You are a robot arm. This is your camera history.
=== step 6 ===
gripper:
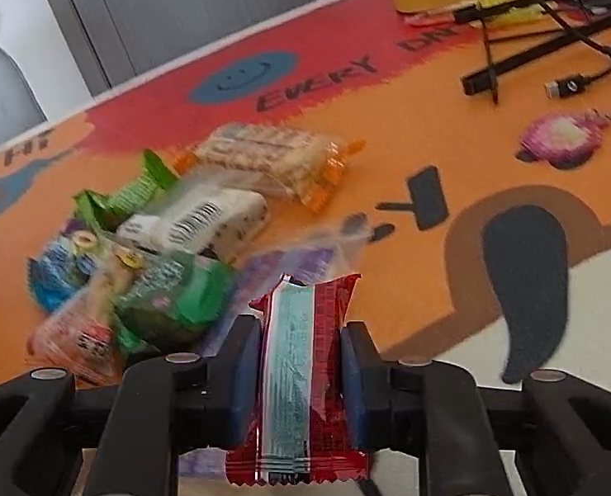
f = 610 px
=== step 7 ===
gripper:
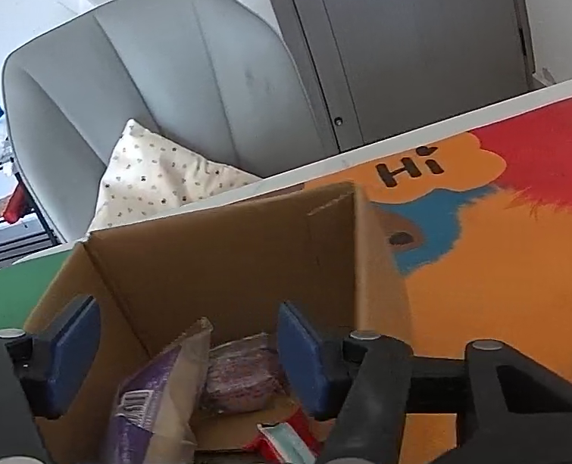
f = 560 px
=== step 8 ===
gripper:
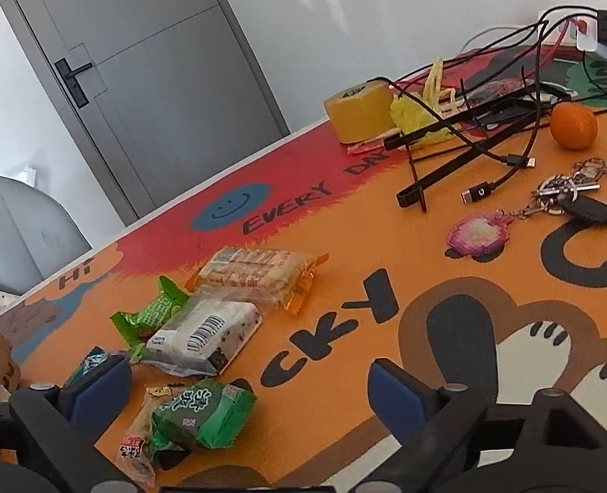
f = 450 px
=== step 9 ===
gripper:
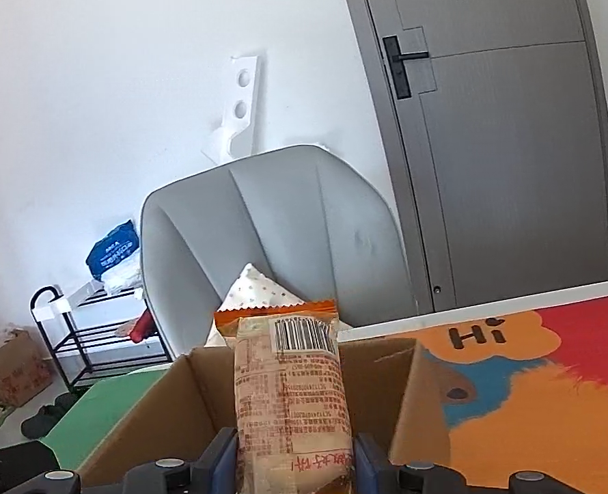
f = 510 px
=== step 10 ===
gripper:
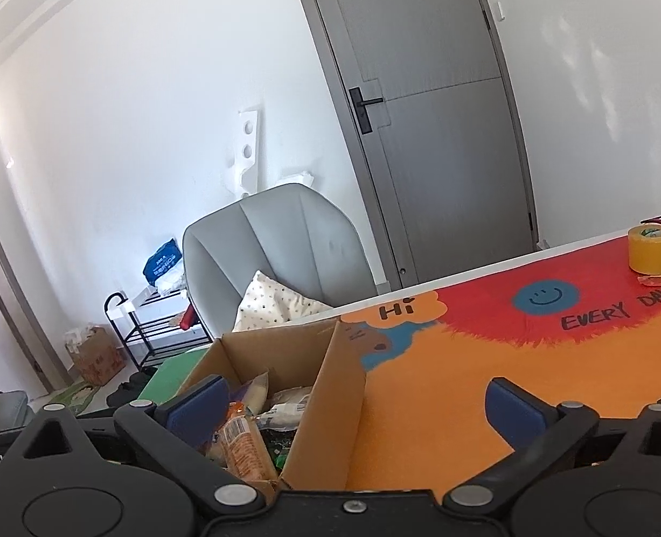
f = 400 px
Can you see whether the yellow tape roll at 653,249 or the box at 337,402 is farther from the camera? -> yellow tape roll
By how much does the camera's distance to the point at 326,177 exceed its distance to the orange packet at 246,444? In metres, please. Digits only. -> 1.622
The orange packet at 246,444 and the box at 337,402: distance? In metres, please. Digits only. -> 0.086
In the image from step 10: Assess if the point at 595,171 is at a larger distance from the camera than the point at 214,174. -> No.
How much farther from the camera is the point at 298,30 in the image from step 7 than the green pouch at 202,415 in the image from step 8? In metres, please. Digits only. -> 1.555
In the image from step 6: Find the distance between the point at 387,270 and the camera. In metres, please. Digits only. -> 0.255
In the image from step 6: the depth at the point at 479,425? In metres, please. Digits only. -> 0.079
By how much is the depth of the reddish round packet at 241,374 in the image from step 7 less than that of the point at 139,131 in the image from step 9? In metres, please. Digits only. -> 1.627
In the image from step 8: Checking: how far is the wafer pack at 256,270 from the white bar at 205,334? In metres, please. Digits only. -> 0.064
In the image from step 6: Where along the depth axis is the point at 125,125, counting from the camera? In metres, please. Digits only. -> 0.485
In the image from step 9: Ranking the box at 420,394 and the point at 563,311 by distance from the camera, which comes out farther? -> point at 563,311
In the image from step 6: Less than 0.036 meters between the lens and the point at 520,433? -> No.
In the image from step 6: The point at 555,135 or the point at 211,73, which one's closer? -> point at 555,135
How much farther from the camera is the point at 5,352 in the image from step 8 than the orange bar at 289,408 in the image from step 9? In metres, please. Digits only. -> 0.182
